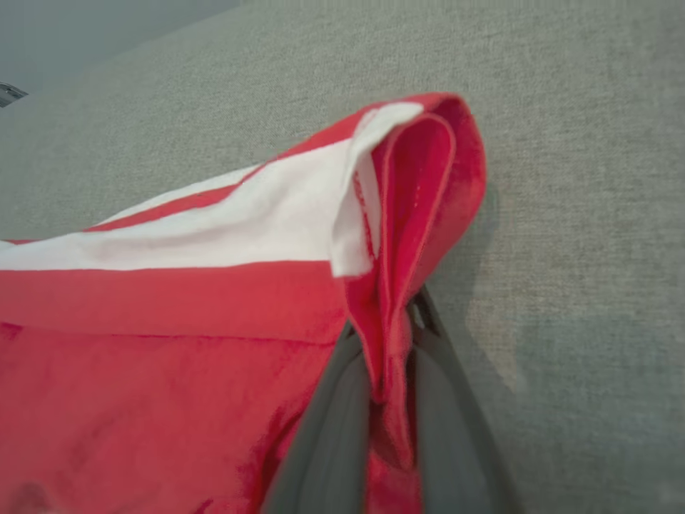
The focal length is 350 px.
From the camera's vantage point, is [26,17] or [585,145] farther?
[26,17]

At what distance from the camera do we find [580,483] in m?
0.09

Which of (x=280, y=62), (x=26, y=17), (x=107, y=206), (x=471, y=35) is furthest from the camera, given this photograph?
(x=26, y=17)

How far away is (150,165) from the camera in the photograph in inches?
8.33

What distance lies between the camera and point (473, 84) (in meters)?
0.14

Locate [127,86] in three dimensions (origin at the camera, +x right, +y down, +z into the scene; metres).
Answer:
(-0.154, -0.123, 0.266)

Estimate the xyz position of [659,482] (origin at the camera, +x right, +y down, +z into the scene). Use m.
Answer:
(0.081, 0.058, 0.079)

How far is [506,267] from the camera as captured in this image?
109mm

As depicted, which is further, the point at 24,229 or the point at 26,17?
the point at 26,17

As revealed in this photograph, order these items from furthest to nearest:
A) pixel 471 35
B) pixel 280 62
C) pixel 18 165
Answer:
pixel 18 165 > pixel 280 62 > pixel 471 35

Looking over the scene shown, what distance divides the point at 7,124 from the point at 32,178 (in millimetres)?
134

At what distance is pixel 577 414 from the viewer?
0.297ft

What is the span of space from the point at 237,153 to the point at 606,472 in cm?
18.9

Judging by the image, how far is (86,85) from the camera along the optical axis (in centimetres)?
30.1

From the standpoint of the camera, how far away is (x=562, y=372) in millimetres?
95

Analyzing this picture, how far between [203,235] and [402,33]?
12.8 centimetres

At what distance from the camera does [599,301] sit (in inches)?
3.73

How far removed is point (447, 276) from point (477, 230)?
1.9cm

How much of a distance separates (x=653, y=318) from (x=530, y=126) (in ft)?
0.24

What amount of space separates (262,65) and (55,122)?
212 mm

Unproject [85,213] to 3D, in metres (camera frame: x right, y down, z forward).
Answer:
(-0.154, -0.026, 0.227)

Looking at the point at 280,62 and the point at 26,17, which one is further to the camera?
the point at 26,17

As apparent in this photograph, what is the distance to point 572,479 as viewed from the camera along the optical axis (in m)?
0.09
